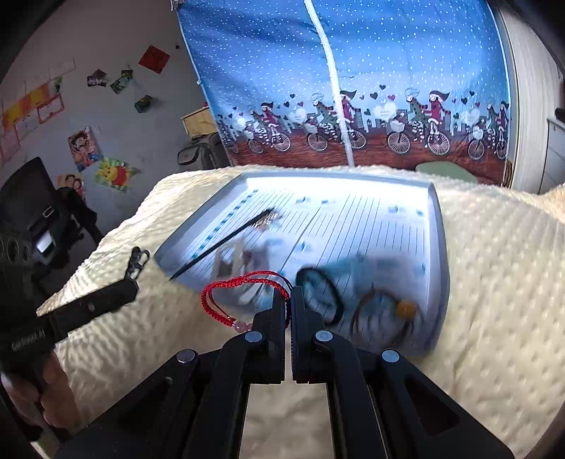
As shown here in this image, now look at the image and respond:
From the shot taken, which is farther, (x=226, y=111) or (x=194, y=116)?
(x=194, y=116)

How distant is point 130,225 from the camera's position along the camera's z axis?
520 millimetres

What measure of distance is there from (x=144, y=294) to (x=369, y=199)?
35.8 centimetres

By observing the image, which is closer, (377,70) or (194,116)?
(377,70)

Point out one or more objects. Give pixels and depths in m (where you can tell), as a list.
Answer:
- red cord bracelet [226, 293]
- clip [138, 260]
- black stick [222, 242]
- blue curtain [353, 88]: 0.663 m
- orange bead [404, 307]: 0.153 m
- black hair ring [320, 293]

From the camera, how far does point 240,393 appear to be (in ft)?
0.176

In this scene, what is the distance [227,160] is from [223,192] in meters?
1.104

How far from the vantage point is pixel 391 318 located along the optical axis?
164 mm

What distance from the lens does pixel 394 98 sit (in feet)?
1.992

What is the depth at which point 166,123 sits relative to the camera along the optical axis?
1.897 meters

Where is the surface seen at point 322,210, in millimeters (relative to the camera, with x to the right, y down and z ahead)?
(56, -41, 314)

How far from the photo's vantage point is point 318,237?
0.272 meters

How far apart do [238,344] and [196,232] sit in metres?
0.305

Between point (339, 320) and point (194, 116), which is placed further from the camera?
point (194, 116)

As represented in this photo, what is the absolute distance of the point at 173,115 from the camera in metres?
1.933

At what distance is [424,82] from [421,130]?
0.662 feet

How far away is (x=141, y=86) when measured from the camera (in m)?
1.497

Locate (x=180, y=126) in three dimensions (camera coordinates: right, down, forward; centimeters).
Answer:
(-119.0, -127.7, 204.8)
